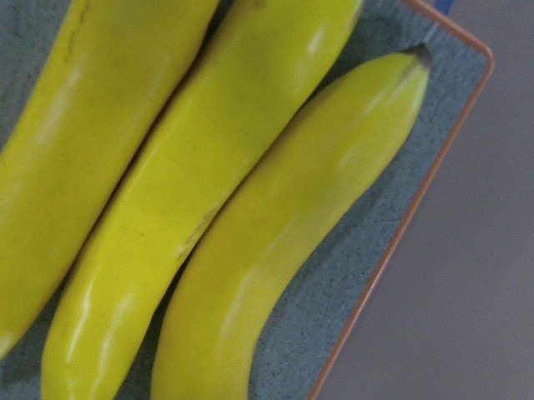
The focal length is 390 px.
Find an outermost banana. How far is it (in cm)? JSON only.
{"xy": [344, 137], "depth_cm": 13.1}
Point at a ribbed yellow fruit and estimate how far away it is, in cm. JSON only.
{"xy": [119, 57], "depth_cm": 11.3}
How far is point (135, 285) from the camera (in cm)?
13.6
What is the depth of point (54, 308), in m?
0.152
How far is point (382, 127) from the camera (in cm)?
13.2
